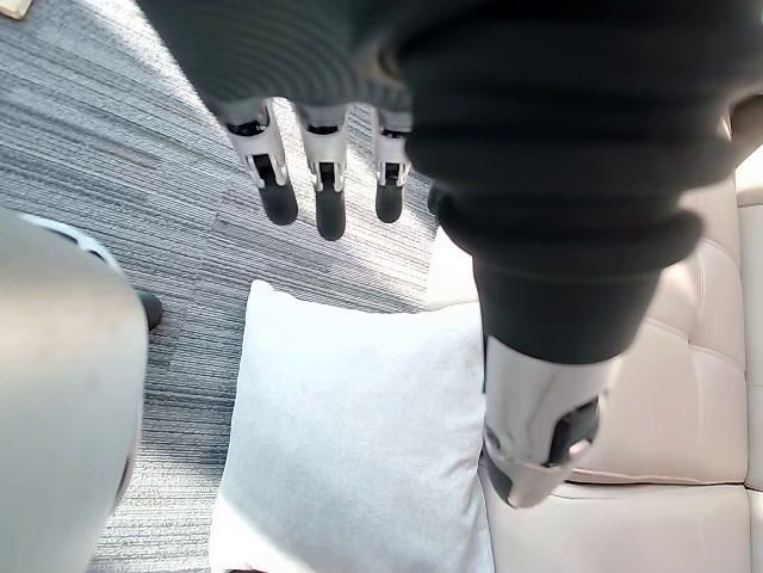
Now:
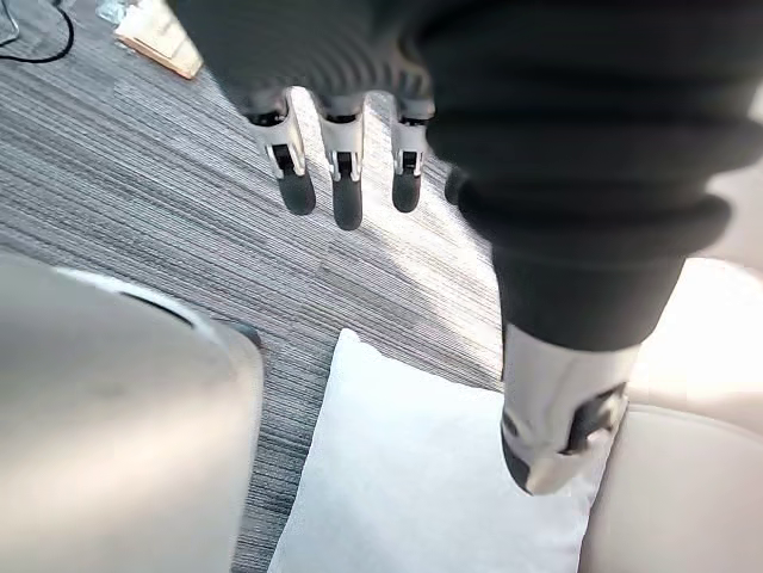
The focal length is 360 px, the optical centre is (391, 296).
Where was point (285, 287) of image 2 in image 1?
[179, 245]
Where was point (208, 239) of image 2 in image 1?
[75, 202]
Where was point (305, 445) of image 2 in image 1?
[232, 398]
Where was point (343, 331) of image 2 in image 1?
[255, 283]
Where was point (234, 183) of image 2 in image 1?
[95, 135]
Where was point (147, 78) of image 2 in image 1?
out of view
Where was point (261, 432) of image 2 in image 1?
[181, 394]
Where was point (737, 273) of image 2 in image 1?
hidden
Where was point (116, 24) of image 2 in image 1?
out of view
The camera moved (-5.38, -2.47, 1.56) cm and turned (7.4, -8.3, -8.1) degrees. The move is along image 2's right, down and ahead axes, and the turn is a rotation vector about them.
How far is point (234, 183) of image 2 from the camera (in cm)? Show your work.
Match in image 1: (95, 135)
Lens distortion: small
Without the rotation = (95, 135) rotated by (-7.4, 8.3, 8.1) degrees = (203, 169)
Disparity in x = 203 - 234 = -31 px
Pixels from centre = 203 - 391 = -188 px
Depth = (focal length * move right - pixels from centre * move ahead) / disparity = (360 * (-5.38) - (-188) * 1.56) / (-31) = (-1936.8 - (-293.28)) / (-31) = -1643.52 / (-31) = 53.0 cm
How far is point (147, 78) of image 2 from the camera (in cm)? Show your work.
Match in image 1: out of view, so can't triangulate
Depth ≈ 50.3 cm
